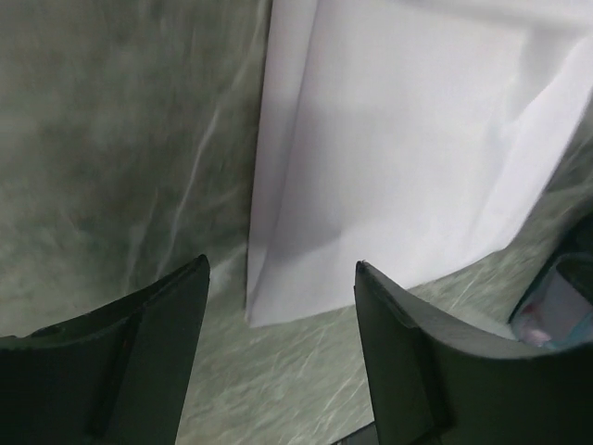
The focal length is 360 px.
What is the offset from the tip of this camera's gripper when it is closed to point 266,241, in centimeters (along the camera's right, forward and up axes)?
(-0.7, 1.9, 1.0)

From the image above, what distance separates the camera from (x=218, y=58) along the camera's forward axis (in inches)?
4.49

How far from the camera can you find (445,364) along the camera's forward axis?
0.060m

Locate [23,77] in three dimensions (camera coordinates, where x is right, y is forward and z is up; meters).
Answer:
(-0.070, 0.092, 0.038)

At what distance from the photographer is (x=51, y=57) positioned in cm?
9.3

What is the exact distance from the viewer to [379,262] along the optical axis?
19.6 centimetres

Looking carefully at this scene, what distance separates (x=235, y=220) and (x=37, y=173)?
70mm

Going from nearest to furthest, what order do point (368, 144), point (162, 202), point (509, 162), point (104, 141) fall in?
point (104, 141)
point (162, 202)
point (368, 144)
point (509, 162)

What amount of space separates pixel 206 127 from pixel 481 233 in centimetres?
18.6

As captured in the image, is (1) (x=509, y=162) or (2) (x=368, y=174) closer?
(2) (x=368, y=174)

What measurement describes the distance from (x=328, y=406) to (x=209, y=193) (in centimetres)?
25.2

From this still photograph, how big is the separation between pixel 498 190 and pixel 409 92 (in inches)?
4.29

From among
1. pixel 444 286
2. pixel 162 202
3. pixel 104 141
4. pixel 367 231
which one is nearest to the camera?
pixel 104 141

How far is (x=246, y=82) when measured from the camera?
0.123 m

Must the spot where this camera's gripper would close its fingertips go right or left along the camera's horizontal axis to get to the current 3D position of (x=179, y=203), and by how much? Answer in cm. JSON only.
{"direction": "left", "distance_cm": 3.7}

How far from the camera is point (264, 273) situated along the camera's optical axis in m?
0.178

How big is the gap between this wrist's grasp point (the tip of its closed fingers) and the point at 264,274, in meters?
0.031

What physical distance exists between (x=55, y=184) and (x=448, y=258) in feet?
0.660

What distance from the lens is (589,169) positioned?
328mm

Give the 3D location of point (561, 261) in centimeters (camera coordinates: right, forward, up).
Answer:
(17.1, 23.0, -2.4)

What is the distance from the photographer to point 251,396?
0.782ft

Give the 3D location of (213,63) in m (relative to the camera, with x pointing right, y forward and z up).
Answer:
(-0.026, 0.114, 0.051)

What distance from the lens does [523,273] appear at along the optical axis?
0.395 m

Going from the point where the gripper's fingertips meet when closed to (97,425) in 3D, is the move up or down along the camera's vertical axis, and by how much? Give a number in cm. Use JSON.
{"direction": "down", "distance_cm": 2.2}

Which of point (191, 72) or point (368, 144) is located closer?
point (191, 72)

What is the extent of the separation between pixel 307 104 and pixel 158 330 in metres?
0.095

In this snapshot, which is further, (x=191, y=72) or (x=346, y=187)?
(x=346, y=187)
